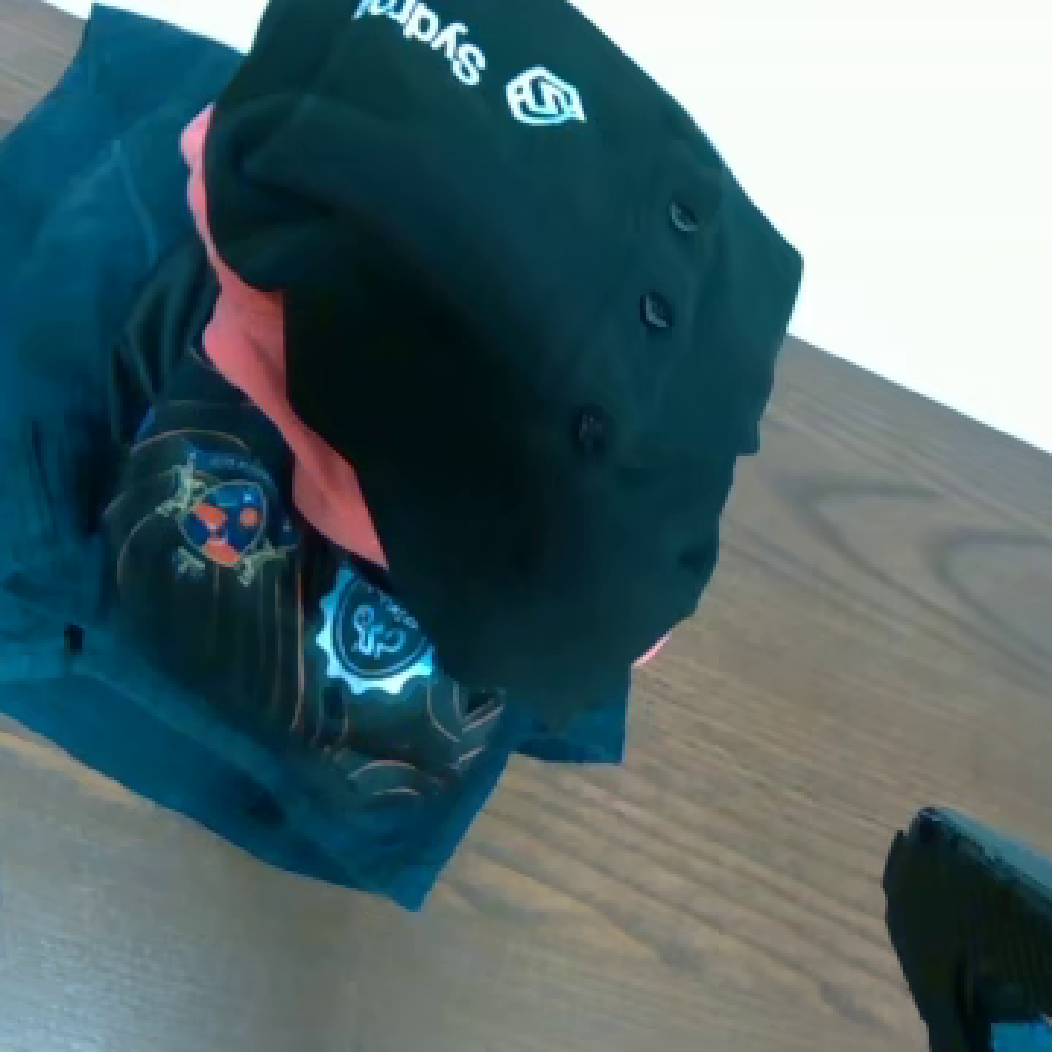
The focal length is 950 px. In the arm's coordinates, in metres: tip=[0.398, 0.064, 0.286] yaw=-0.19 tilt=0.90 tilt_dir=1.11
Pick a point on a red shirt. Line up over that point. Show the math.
Red shirt: at (246, 322)
Where the gripper would land: (184, 908)
Error right in the picture ≈ -0.011 m (measured parallel to the ground, though from here the point appears right of the landing spot)
Error up in the picture ≈ 0.171 m
Picture right, in the arm's axes = (cos(yaw), sin(yaw)) = (cos(-0.19), sin(-0.19)) = (0.982, -0.189)
Picture up, in the arm's axes = (-sin(yaw), cos(yaw)) = (0.189, 0.982)
Move = error right · picture right + error up · picture up = -0.011 · (0.982, -0.189) + 0.171 · (0.189, 0.982) = (0.022, 0.170) m
Goal = tip + move = (0.398, 0.064) + (0.022, 0.170) = (0.420, 0.234) m
Distance to move = √(0.022² + 0.170²) = 0.171 m
Lined up already (within 0.02 m)? 0.171 ≥ 0.02, so no
